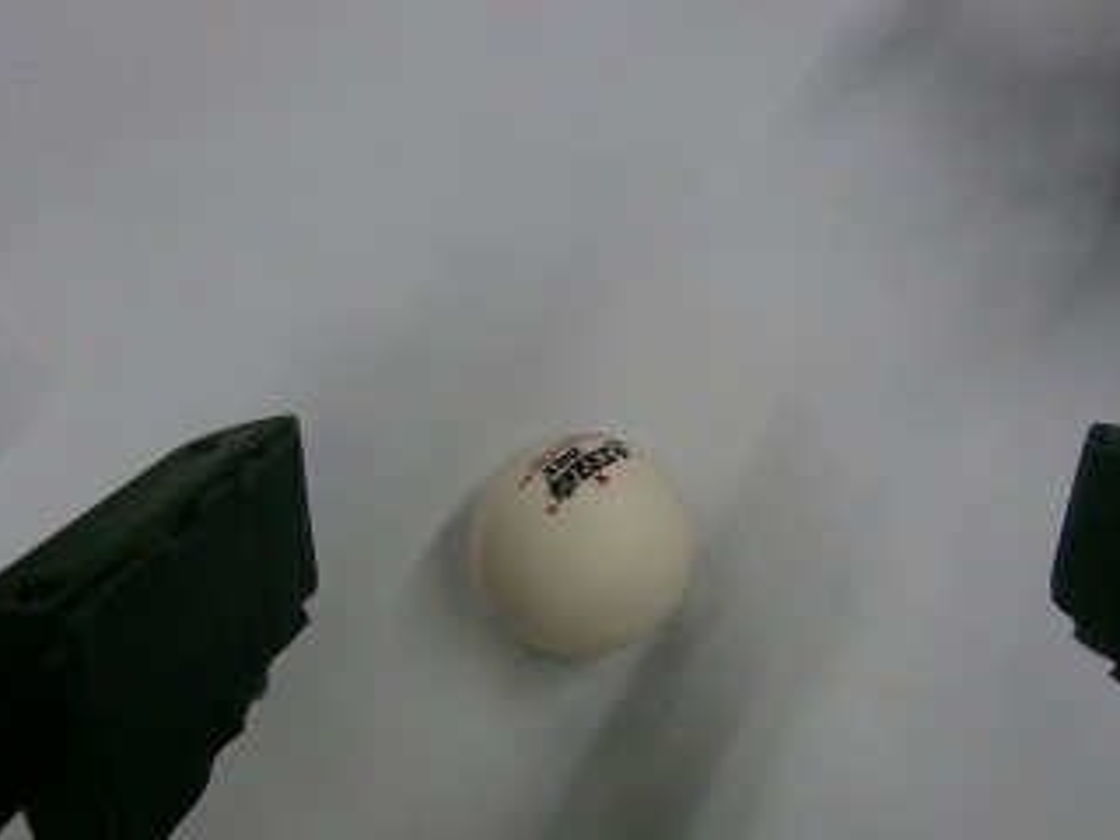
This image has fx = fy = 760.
How wide must the gripper open to fit around the small round white ball? [inches] Format: JSON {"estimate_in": 1.5}
